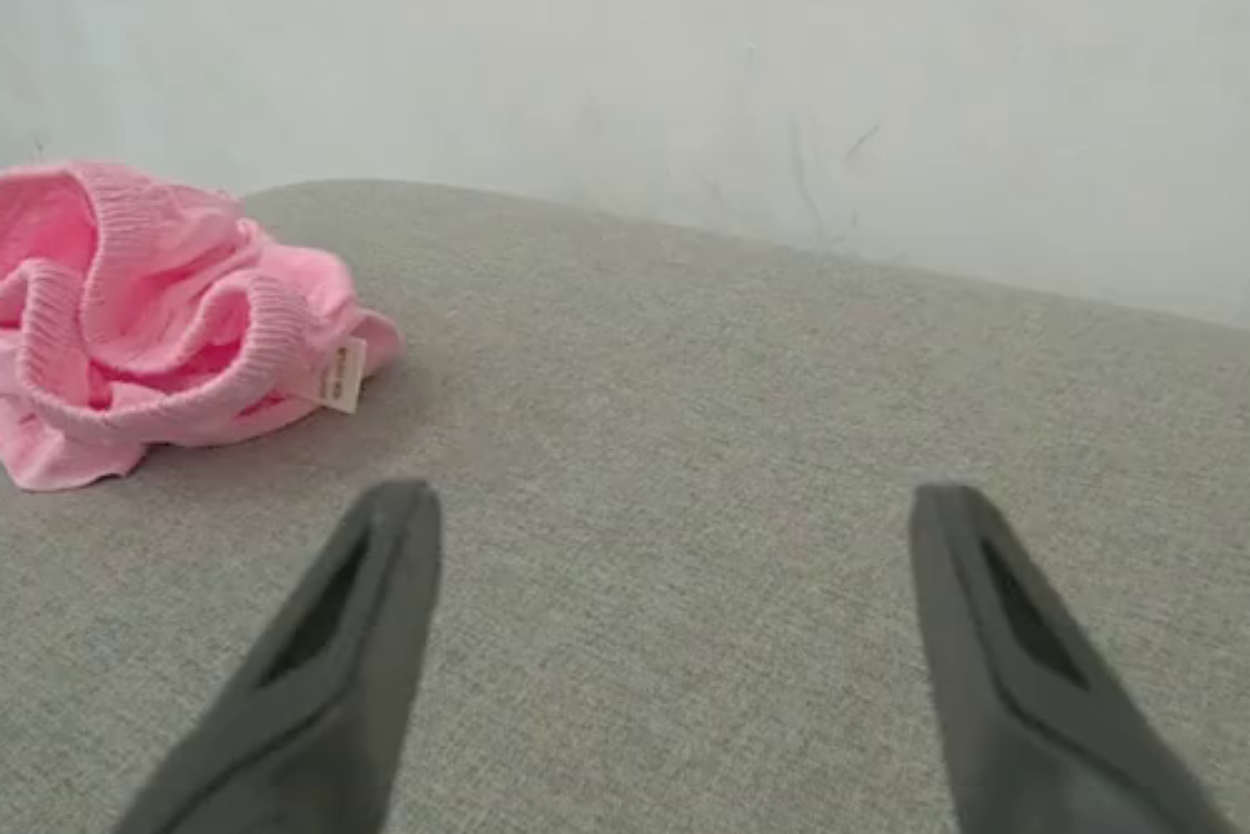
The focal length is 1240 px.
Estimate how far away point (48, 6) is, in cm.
102.9
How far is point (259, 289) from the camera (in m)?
0.348
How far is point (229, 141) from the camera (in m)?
0.969
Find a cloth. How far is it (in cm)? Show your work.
Position in the image: (136, 324)
Opposite edges: (28, 487), (228, 199)
Span in pixels = √((228 - 28)² + (487 - 199)²) = 351 px
Physical span ≈ 11.2 cm
Depth = focal length × physical span / span in pixels = 1240 × 11.2 / 351 = 39.6 cm
